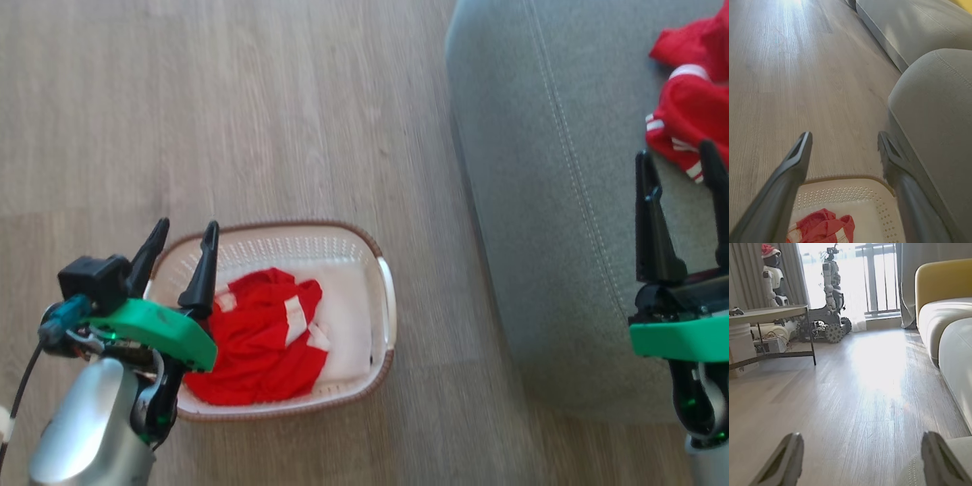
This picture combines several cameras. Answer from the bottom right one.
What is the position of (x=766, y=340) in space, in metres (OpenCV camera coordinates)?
(-0.771, -0.213, 2.810)

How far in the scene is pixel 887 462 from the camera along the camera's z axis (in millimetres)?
1001

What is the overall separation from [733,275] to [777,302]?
60.3 cm

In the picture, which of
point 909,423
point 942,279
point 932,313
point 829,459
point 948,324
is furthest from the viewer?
point 942,279

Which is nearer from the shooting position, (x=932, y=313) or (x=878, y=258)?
(x=932, y=313)

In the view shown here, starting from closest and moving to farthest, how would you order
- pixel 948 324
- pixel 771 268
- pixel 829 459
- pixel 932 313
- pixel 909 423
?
pixel 829 459
pixel 909 423
pixel 948 324
pixel 932 313
pixel 771 268

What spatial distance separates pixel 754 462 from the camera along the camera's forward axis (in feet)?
3.64

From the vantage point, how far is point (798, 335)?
3548 millimetres

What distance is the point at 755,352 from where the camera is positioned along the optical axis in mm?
2597

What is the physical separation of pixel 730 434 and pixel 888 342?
1.81 meters

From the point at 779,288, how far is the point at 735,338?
4.083 ft

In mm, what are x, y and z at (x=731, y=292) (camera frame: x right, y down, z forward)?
(-1198, -714, 3113)

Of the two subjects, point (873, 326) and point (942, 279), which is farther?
point (873, 326)

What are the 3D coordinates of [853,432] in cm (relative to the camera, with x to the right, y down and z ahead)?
(1.1, 28.8, 123.6)

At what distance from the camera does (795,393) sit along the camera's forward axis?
180.6cm

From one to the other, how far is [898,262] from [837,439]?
8.861ft

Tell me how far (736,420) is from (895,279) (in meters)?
2.75

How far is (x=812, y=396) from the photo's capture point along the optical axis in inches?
68.00

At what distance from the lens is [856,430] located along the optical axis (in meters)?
1.25

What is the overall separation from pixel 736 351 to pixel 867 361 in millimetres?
990

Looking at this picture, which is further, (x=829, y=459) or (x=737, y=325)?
(x=737, y=325)

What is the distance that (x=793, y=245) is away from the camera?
11.509ft

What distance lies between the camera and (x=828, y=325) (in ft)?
10.61
